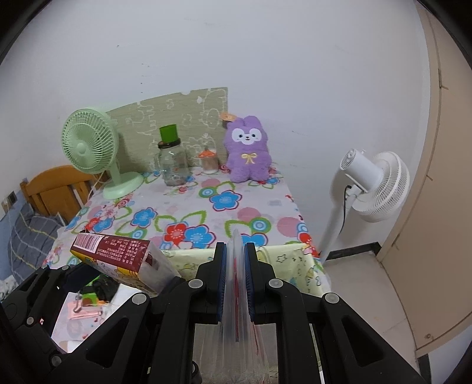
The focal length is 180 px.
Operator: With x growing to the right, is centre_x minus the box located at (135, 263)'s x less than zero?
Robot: no
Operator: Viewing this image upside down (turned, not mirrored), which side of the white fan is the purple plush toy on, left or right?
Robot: right
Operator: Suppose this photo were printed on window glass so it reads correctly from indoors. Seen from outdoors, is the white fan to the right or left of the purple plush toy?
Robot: left
